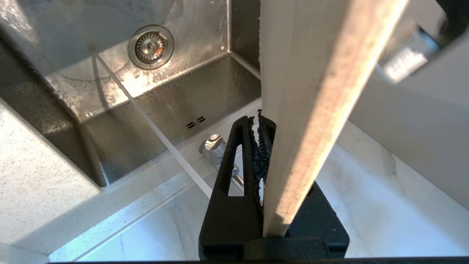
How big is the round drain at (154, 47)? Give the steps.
Real size ~ 11.3 cm
Edge pixels: (128, 47), (173, 47)
Size in pixels = 173 - 128 = 45 px
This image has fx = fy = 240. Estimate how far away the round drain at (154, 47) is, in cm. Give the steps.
Depth = focal length * real size / size in pixels = 240 * 11.3 / 45 = 60.3 cm
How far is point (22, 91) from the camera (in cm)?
35.6
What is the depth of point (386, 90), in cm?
60.6
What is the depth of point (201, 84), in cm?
68.1
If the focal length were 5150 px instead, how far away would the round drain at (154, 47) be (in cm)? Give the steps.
Depth = focal length * real size / size in pixels = 5150 * 11.3 / 45 = 1293.2 cm
